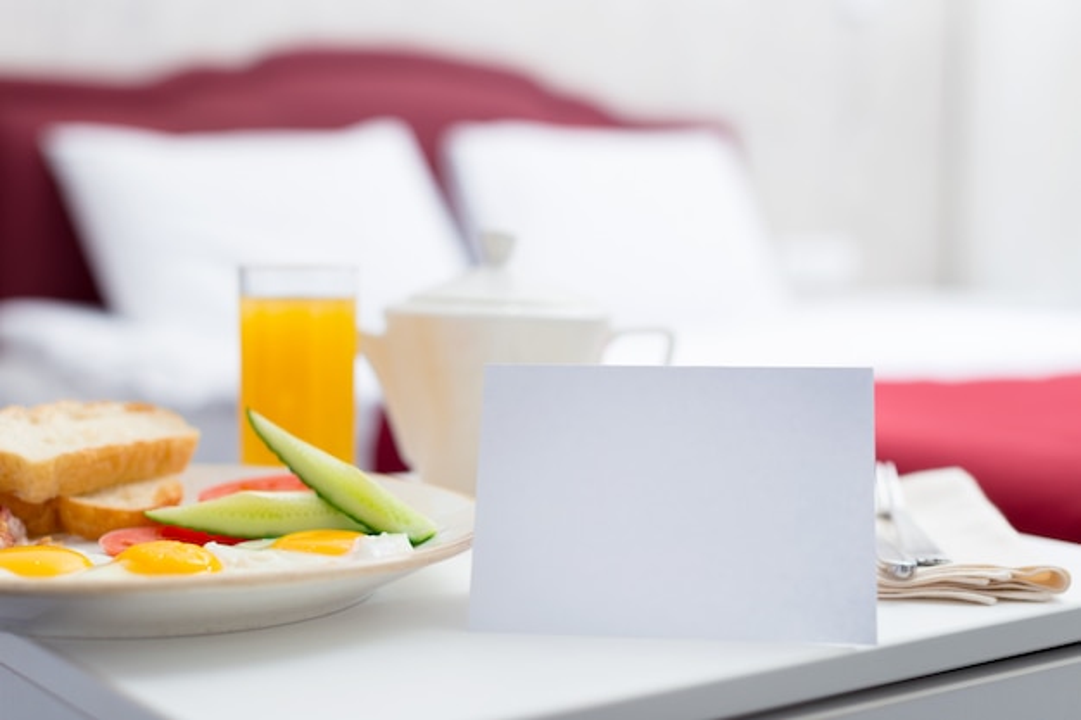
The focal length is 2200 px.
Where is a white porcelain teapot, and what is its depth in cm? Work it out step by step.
Location: (460, 354)
Edge pixels: (391, 420), (567, 296)
Apparent size = √((567 - 391)² + (420 - 296)²) = 215 px
Physical size ≈ 11.6 cm
Distance = focal length × physical size / apparent size = 2200 × 11.6 / 215 = 118.7 cm
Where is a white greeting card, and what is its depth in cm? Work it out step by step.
Location: (677, 503)
Edge pixels: (477, 499), (871, 506)
Apparent size = √((871 - 477)² + (506 - 499)²) = 394 px
Physical size ≈ 17.0 cm
Distance = focal length × physical size / apparent size = 2200 × 17.0 / 394 = 94.9 cm
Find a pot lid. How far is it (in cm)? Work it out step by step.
Location: (499, 289)
Edge pixels: (399, 306), (600, 306)
Apparent size = 600 - 399 = 201 px
Physical size ≈ 10.8 cm
Distance = focal length × physical size / apparent size = 2200 × 10.8 / 201 = 118.2 cm
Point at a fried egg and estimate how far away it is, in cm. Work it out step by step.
Location: (311, 549)
Edge pixels: (209, 549), (410, 544)
Apparent size = √((410 - 209)² + (549 - 544)²) = 201 px
Physical size ≈ 8.8 cm
Distance = focal length × physical size / apparent size = 2200 × 8.8 / 201 = 96.3 cm
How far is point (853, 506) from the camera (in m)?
0.942
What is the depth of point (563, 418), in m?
0.957
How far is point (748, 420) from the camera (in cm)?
95.1
